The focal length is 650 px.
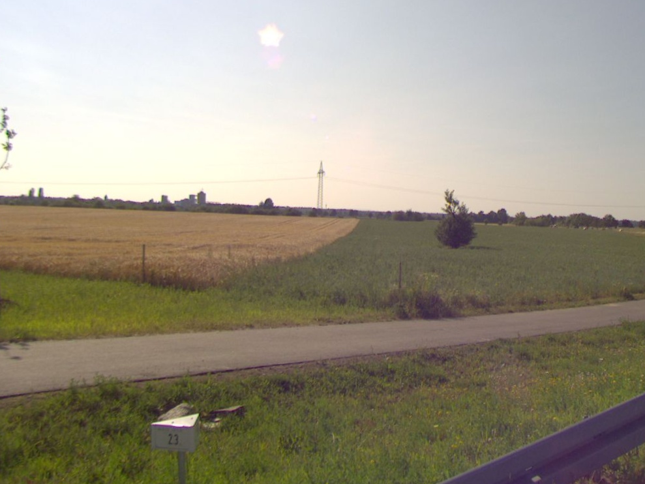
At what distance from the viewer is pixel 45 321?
38.1ft

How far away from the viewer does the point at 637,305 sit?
2140 cm

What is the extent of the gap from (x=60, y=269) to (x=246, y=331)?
11.9 m

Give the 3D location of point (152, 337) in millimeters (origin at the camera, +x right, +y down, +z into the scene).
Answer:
(-2722, 1482, 10879)

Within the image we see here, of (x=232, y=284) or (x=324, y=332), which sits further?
(x=232, y=284)

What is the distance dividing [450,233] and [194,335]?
64.3 meters

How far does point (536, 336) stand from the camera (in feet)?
40.0

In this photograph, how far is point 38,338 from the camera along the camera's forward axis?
10343mm

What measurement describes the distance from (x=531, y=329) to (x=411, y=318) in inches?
109

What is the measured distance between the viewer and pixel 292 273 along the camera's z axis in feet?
73.4

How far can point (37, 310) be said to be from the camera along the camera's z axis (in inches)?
538

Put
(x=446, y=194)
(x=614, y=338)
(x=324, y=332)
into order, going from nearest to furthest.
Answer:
(x=324, y=332) < (x=614, y=338) < (x=446, y=194)

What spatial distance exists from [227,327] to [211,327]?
301 millimetres

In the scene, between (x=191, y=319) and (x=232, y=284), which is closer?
(x=191, y=319)

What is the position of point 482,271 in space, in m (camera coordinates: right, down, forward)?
(7.82, 1.36, 30.91)

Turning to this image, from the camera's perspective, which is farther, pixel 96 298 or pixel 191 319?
pixel 96 298

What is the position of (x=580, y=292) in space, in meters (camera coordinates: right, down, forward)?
(9.78, 1.86, 23.84)

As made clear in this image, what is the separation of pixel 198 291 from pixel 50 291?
382 centimetres

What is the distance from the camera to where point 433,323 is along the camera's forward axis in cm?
1434

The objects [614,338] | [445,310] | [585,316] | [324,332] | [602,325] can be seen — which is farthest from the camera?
[585,316]

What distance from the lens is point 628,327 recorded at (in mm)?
14515

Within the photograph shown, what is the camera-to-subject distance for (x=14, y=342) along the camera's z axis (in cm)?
992

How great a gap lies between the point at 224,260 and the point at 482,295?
402 inches
